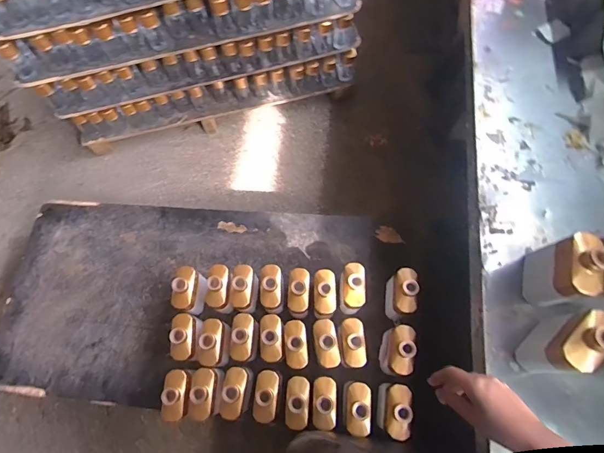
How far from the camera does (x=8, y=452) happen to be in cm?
120.3

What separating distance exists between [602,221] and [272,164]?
1.186 meters

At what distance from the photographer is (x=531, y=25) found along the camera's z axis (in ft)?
3.784

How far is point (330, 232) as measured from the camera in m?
1.202

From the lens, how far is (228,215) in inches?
48.39

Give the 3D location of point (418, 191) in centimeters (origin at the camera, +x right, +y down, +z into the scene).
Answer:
(40.4, -12.4, 135.2)

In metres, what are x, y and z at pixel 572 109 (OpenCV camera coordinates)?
(0.676, -0.297, 1.001)

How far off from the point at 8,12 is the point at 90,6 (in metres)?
0.246

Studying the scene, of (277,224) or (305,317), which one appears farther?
(277,224)

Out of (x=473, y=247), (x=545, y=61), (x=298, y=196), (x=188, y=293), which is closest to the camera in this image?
(x=473, y=247)

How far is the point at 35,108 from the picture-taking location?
1833 mm

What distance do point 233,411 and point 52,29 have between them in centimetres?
126.8

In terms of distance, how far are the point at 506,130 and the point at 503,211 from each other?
0.805 feet

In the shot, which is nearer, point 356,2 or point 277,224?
point 277,224

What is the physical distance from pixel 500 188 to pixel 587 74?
1.424 ft

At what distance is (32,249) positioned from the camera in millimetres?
1191

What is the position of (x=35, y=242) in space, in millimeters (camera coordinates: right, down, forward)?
(-925, 57, 1199)

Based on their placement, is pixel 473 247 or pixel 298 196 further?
pixel 298 196

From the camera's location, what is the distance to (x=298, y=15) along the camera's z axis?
136.4 cm

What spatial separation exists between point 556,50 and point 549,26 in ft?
0.257

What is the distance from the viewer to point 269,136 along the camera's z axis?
1.755 meters

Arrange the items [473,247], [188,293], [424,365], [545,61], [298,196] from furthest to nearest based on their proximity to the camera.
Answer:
[298,196] → [424,365] → [545,61] → [188,293] → [473,247]

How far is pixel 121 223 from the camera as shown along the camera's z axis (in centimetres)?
121.7
